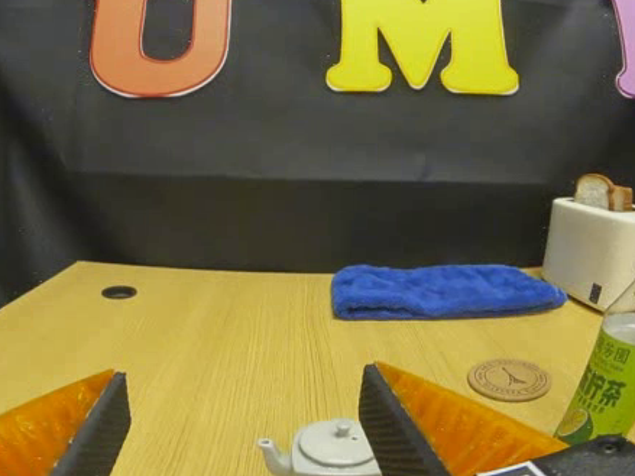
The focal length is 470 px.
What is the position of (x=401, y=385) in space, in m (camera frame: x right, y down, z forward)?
(0.028, 0.053, 0.139)

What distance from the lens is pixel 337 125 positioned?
706 mm

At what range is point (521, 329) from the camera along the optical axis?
1.804ft

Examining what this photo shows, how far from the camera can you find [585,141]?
0.701 meters

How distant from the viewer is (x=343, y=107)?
702 mm

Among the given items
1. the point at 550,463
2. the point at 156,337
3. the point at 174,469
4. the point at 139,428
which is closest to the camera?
the point at 550,463

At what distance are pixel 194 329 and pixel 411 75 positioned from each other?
1.766ft

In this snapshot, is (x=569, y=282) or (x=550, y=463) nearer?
(x=550, y=463)

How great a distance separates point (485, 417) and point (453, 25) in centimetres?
74.3

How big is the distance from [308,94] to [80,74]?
1.345ft

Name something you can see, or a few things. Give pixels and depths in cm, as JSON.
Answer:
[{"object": "lidded teapot", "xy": [330, 466], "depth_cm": 23.9}]

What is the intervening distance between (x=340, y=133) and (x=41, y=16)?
24.25 inches

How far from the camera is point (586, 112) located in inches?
27.11

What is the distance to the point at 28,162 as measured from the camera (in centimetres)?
72.0

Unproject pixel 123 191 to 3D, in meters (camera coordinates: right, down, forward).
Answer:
(-0.323, -0.084, 0.720)

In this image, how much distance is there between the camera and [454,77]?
69.1 centimetres

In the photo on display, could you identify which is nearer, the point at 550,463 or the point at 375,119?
the point at 550,463

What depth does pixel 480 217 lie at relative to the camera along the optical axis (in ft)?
2.401
